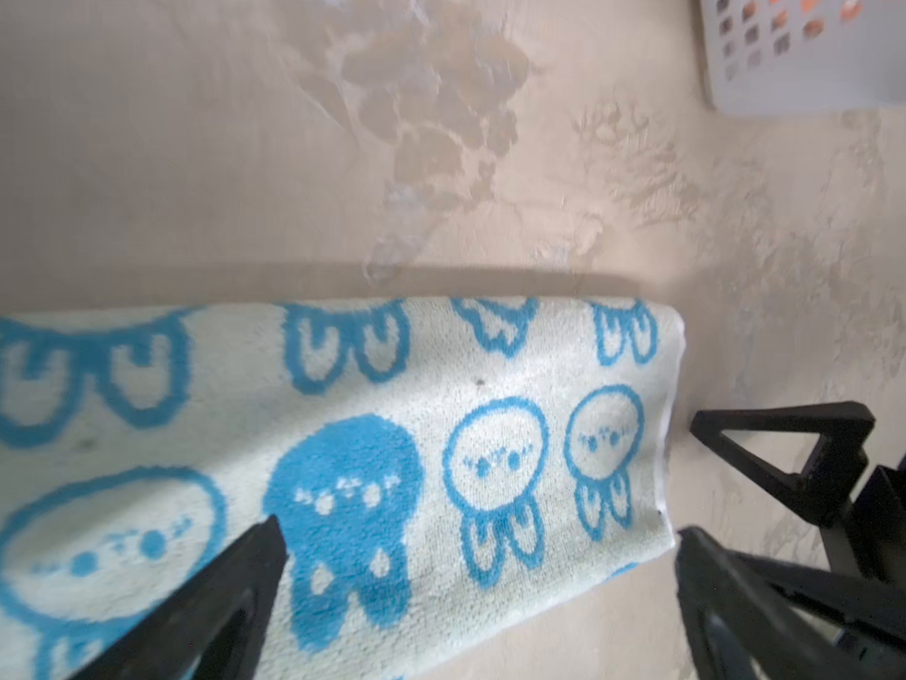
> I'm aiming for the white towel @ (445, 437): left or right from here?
Hmm, left.
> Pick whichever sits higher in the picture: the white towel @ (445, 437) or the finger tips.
The white towel @ (445, 437) is higher in the picture.
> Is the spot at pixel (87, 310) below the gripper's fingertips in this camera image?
No.
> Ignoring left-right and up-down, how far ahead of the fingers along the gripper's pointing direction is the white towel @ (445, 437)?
About 5.8 centimetres.
